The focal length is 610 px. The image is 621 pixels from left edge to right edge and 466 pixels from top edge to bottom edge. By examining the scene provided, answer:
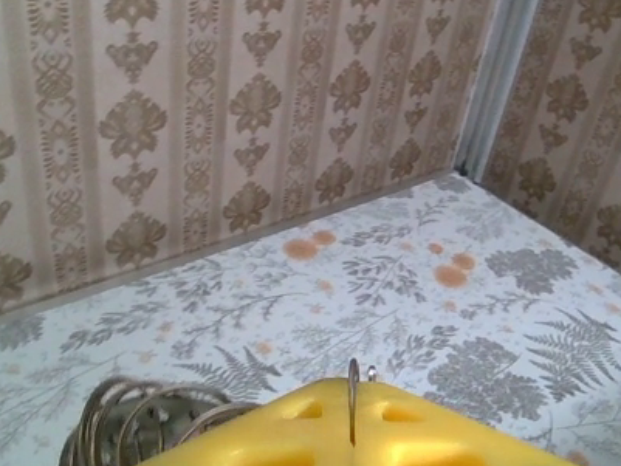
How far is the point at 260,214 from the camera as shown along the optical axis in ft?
2.527

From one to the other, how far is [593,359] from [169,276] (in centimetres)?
46.2

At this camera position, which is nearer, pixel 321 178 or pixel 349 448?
pixel 349 448

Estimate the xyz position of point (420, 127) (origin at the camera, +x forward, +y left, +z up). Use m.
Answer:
(0.889, -0.165, 0.158)

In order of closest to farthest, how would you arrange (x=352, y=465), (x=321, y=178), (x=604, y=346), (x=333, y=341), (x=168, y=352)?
(x=352, y=465) < (x=168, y=352) < (x=333, y=341) < (x=604, y=346) < (x=321, y=178)

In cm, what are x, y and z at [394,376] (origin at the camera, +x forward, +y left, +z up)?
(58.3, -8.0, -13.7)

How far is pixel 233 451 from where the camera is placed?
73 mm

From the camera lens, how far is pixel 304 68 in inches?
27.03

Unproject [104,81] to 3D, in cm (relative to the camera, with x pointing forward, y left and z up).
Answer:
(54.7, 18.7, 13.8)

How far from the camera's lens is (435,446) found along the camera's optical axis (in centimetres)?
7.2

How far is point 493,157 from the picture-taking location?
0.972 meters

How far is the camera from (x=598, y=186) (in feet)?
2.764

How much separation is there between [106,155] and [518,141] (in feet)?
2.062

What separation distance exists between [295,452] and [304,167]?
710mm

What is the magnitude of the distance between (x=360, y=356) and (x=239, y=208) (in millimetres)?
247

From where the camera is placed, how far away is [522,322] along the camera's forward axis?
26.42 inches

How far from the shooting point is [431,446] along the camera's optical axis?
73mm

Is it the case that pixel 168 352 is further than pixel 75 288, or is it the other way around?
pixel 75 288

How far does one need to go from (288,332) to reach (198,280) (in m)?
0.118

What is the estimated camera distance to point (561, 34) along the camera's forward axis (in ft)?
2.681

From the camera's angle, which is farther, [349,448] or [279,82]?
[279,82]

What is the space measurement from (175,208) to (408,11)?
0.376 m

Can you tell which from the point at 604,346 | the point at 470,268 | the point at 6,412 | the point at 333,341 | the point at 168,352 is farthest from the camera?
the point at 470,268
